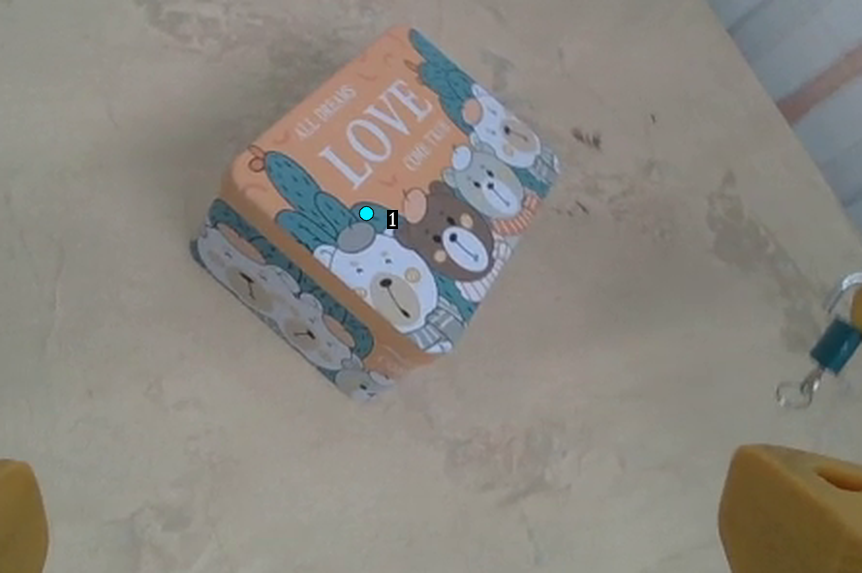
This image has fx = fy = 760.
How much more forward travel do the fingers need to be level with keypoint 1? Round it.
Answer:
about 10 inches
